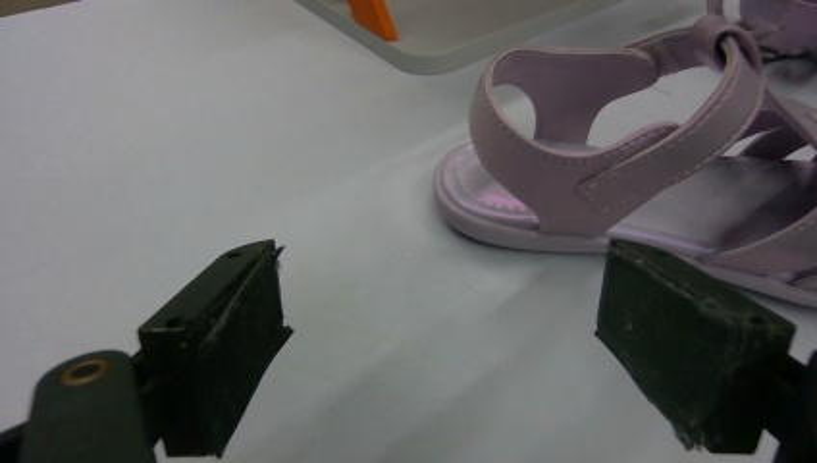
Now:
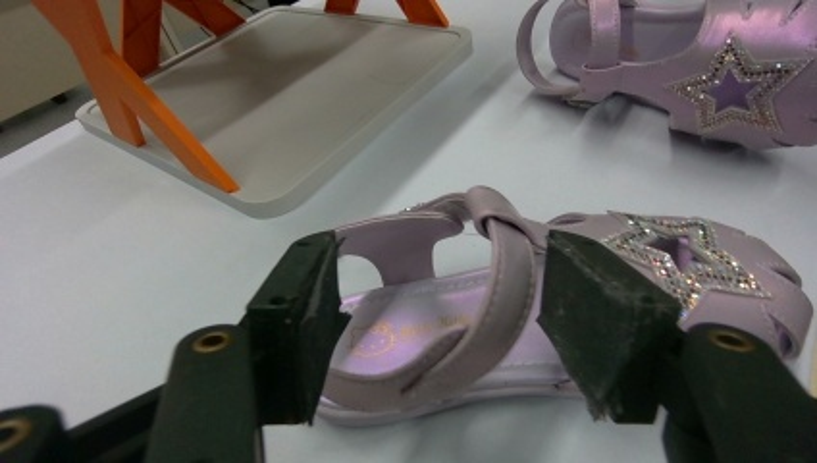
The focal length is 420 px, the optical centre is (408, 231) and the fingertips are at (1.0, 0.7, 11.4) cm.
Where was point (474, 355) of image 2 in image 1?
[655, 167]
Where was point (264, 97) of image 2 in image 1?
out of view
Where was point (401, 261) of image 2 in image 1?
[561, 119]
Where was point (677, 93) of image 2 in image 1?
out of view
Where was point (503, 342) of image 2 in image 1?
[681, 170]
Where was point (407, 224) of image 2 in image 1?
[601, 63]
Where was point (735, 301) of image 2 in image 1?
out of view
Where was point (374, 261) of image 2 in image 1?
[537, 107]
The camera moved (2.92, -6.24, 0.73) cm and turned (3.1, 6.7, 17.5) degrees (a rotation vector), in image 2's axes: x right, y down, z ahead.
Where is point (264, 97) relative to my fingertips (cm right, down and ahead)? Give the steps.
Match in image 1: out of view, so can't triangulate
Depth by eye ≈ 32.3 cm
Right of the camera = (x - centre x) * depth / focal length = (264 - 408) * 32.3 / 420 = -11.1 cm
Down from the camera = (y - centre y) * depth / focal length = (97 - 231) * 32.3 / 420 = -10.3 cm
Offset = (right, down, depth) - fingertips = (-11.1, -10.3, 32.3) - (1.0, 0.7, 11.4) = (-12.1, -11.0, 20.9) cm
Would closing now pinch that exact spot? no
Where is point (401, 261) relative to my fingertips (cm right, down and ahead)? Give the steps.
Match in image 1: (561, 119)
Lens distortion: small
Corrected for the turn = (561, 119) rotated by (-3.1, -6.7, -17.5) degrees = (471, 114)
Shift in y = 114 - 261 = -147 px
Pixels from centre = 114 - 231 = -117 px
Depth = (focal length * move down - pixels from centre * move ahead) / shift = (420 * (-6.24) - (-117) * 0.73) / (-147) = (-2620.8 - (-85.41)) / (-147) = -2535.39 / (-147) = 17.2 cm
Right of the camera = (x - centre x) * depth / focal length = (401 - 408) * 17.2 / 420 = -0.3 cm
Down from the camera = (y - centre y) * depth / focal length = (261 - 231) * 17.2 / 420 = 1.2 cm
Offset = (right, down, depth) - fingertips = (-0.3, 1.2, 17.2) - (1.0, 0.7, 11.4) = (-1.3, 0.5, 5.8) cm
Would closing now pinch that exact spot? no
